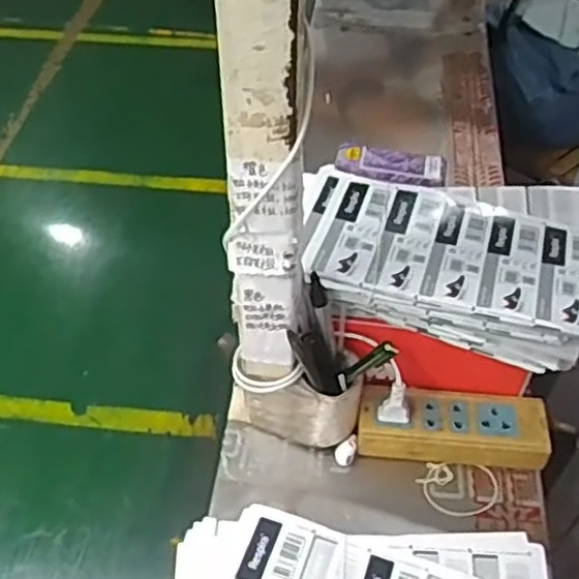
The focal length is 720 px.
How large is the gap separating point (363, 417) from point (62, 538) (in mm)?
269

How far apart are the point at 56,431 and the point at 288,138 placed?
38.4 cm

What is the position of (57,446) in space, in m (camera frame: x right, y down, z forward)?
(-0.211, 0.142, 0.640)

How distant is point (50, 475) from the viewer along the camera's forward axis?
24.39 inches

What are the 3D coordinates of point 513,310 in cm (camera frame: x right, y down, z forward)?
(16.5, 1.7, 53.8)

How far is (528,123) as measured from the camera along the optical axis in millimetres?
1213

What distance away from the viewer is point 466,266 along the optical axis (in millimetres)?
585

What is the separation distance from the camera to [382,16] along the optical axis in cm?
115.6

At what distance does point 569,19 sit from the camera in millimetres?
1133

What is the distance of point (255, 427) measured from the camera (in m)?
0.623

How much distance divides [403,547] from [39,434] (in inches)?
13.48

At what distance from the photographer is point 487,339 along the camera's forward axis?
1.824 ft

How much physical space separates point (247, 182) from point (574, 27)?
88.9cm

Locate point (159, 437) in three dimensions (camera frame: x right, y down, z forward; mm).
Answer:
(-118, 136, 646)

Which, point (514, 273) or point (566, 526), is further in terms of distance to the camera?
point (566, 526)

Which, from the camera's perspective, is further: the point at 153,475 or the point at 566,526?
the point at 566,526

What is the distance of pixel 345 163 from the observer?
81.8cm

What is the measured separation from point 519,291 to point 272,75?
0.911ft

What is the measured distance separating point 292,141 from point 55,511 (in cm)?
38.2

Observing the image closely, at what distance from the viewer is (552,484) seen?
2.955 feet

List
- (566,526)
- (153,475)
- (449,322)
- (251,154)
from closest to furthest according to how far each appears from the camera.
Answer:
(251,154) → (449,322) → (153,475) → (566,526)

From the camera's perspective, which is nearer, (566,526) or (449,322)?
(449,322)

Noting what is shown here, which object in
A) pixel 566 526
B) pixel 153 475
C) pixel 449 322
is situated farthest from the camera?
pixel 566 526
